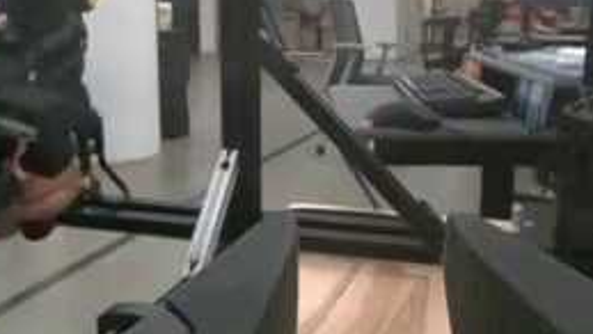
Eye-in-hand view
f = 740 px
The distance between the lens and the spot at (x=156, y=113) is 473 cm.
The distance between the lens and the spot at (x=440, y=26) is 501 cm.
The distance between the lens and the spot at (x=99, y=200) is 94 cm.
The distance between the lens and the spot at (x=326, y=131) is 80 cm.
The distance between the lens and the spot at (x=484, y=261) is 9 cm.
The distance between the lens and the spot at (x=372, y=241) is 82 cm.
